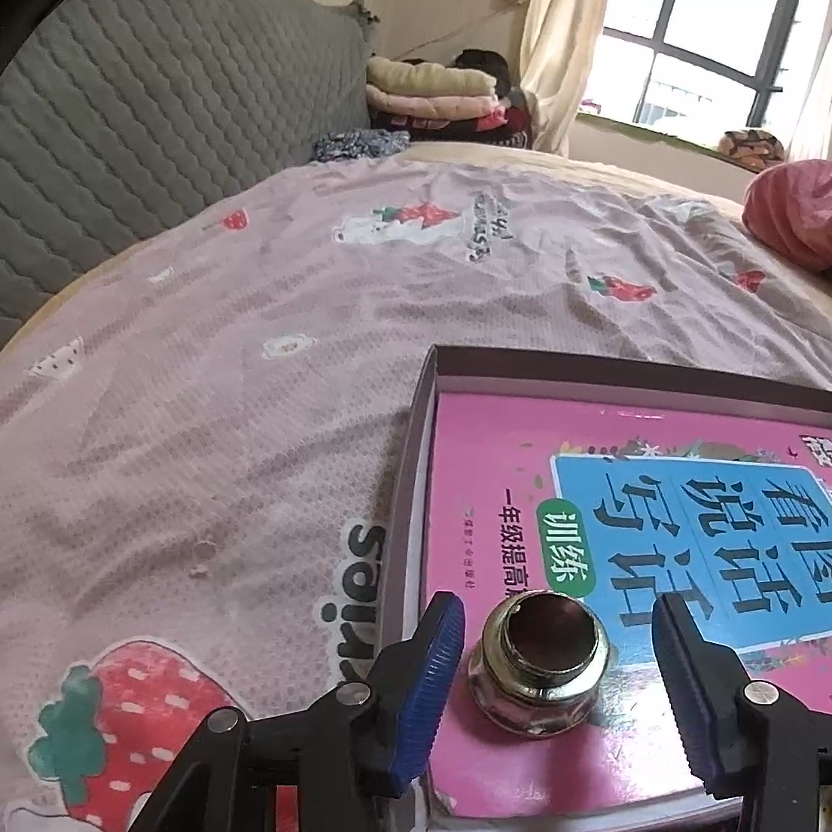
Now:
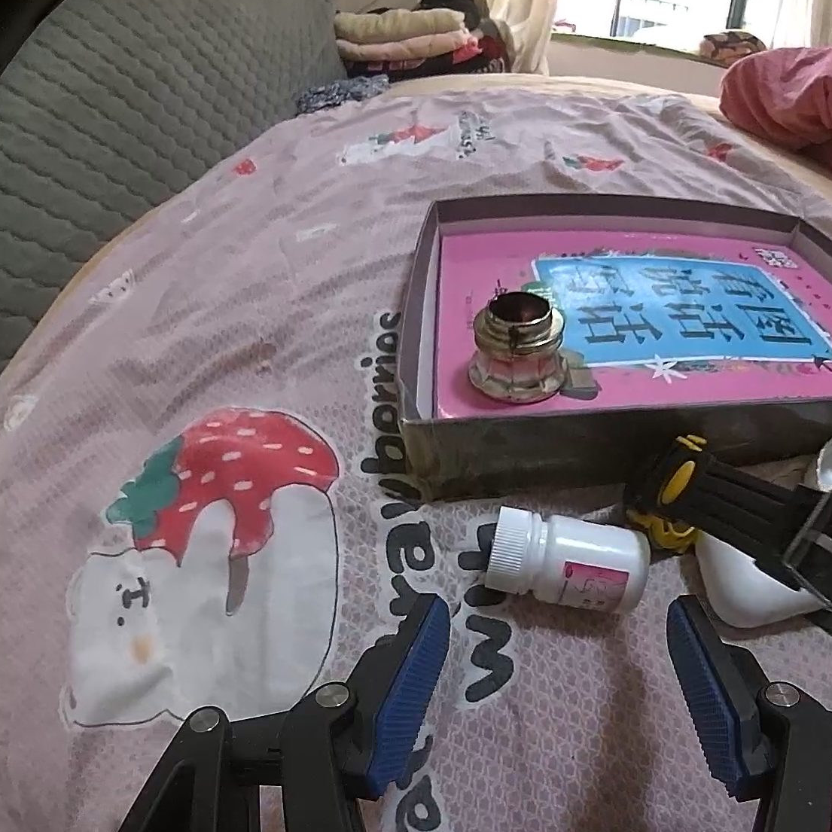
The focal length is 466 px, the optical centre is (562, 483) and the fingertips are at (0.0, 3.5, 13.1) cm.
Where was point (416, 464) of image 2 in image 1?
out of view
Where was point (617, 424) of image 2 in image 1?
out of view
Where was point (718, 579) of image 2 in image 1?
out of view
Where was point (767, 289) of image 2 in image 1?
[821, 509]
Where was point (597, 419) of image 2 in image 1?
out of view
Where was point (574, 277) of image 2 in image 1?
[605, 495]
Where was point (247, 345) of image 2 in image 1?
[178, 538]
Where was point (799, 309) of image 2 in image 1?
out of view
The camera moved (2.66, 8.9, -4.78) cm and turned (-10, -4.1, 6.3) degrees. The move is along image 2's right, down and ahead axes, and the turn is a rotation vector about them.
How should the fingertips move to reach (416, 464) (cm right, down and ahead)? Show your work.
Same point in image 1: out of view, so can't triangulate
Depth ≈ 15.5 cm
Right of the camera = (x - centre x) · depth / focal length = (416 - 562) · 15.5 / 466 = -4.9 cm
Down from the camera = (y - centre y) · depth / focal length = (464 - 483) · 15.5 / 466 = -0.6 cm
From the fingertips = (right, down, depth) - fingertips = (-4.9, -0.6, 15.5) - (0.0, 3.5, 13.1) = (-4.9, -4.1, 2.4) cm
Would closing now pinch that exact spot? no
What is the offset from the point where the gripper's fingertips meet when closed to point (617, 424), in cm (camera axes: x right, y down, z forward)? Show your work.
Same point in image 1: out of view, so can't triangulate
Depth ≈ 15.3 cm
Right of the camera = (x - centre x) · depth / focal length = (617 - 562) · 15.3 / 466 = 1.8 cm
Down from the camera = (y - centre y) · depth / focal length = (424 - 483) · 15.3 / 466 = -1.9 cm
From the fingertips = (right, down, depth) - fingertips = (1.8, -1.9, 15.3) - (0.0, 3.5, 13.1) = (1.8, -5.4, 2.2) cm
Would closing now pinch that exact spot? no
